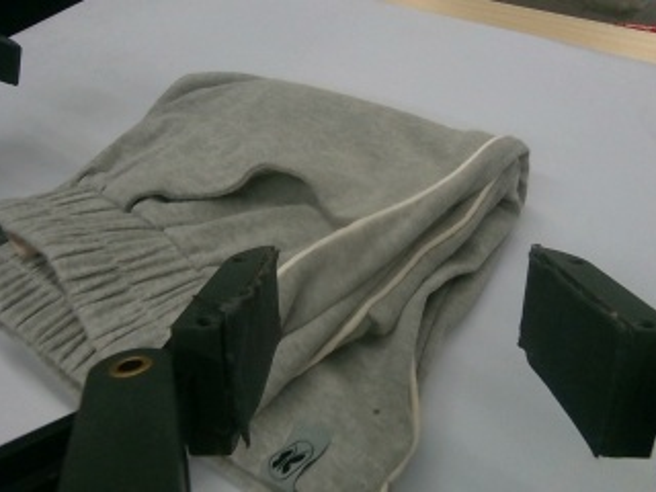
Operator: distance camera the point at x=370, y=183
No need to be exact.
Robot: Around 21 cm
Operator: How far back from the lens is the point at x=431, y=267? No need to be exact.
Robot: Around 19 cm
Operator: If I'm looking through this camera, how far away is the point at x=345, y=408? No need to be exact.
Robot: Around 16 cm
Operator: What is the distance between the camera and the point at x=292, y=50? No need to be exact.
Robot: Around 34 cm
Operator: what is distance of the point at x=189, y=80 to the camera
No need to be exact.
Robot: Around 28 cm
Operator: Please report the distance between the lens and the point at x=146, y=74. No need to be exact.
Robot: Around 35 cm
